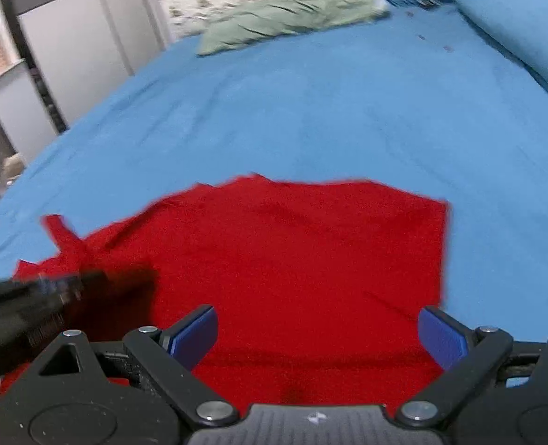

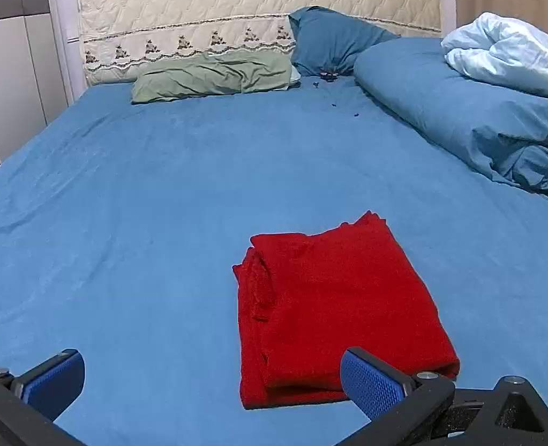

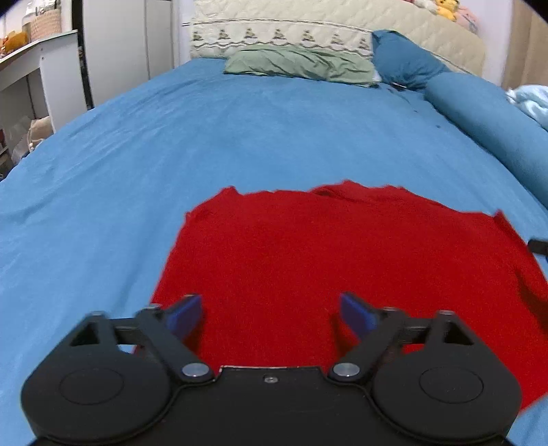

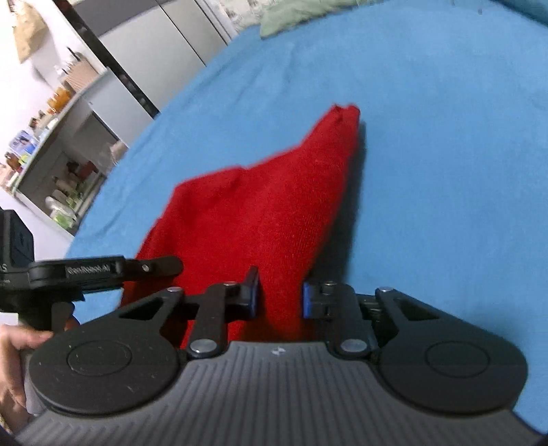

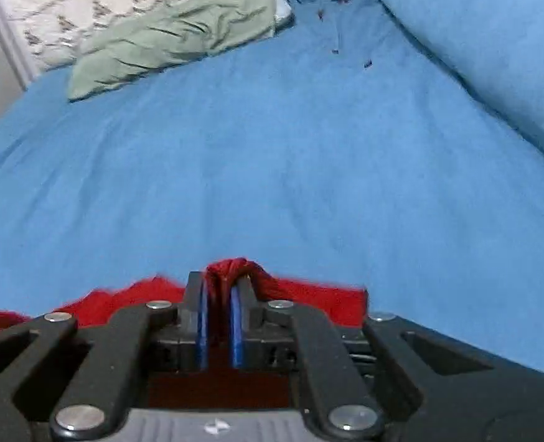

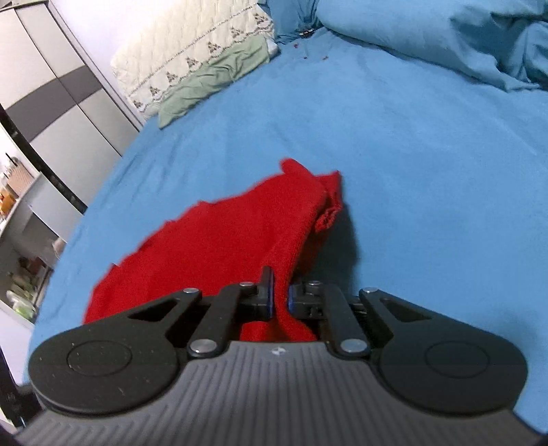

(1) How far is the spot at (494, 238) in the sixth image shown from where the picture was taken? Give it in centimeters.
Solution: Looks like 13.7 centimeters.
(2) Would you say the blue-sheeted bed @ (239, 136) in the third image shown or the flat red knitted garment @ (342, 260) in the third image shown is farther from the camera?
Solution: That would be the blue-sheeted bed.
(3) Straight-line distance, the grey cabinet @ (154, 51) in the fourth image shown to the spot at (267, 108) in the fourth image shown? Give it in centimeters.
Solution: Roughly 97.2 centimeters.
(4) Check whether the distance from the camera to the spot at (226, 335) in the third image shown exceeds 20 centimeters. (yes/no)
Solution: No
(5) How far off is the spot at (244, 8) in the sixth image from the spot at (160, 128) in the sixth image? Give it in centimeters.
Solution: That's roughly 78.8 centimeters.
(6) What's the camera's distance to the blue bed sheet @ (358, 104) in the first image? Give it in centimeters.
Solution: That's 48.7 centimeters.
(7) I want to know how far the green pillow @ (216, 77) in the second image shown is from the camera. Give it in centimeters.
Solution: Maybe 140.4 centimeters.
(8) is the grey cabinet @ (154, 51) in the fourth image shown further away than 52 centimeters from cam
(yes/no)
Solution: Yes
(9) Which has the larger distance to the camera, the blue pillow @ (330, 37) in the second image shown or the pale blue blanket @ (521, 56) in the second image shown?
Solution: The blue pillow is more distant.
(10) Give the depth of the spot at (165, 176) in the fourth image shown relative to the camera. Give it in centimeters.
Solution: Maybe 42.8 centimeters.
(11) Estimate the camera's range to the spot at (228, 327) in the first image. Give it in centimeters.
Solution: The camera is 26.2 centimeters from the spot at (228, 327) in the first image.
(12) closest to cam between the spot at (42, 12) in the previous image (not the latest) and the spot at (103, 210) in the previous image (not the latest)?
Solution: Going with the spot at (103, 210) in the previous image (not the latest).
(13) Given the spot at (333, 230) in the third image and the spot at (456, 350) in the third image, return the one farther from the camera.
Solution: The spot at (333, 230) in the third image is the farther one.
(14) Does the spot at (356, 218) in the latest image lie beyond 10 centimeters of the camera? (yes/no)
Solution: Yes
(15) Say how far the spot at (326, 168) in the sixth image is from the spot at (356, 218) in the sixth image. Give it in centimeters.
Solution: About 8.6 centimeters, straight-line.
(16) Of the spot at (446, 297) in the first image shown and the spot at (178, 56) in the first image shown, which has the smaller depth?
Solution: The spot at (446, 297) in the first image shown is closer.
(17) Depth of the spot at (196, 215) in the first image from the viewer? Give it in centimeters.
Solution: Roughly 38.5 centimeters from the viewpoint.
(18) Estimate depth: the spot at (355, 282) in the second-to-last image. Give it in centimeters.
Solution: The spot at (355, 282) in the second-to-last image sits about 41.4 centimeters away.
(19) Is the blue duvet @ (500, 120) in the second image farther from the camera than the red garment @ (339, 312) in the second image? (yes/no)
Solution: Yes
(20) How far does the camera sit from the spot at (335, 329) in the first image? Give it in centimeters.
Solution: Its depth is about 23.5 centimeters.
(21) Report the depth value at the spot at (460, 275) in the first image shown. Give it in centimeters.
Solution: It's roughly 23.5 centimeters from the lens.
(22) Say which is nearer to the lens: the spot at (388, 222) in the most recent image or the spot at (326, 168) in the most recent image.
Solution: The spot at (388, 222) in the most recent image, I think.
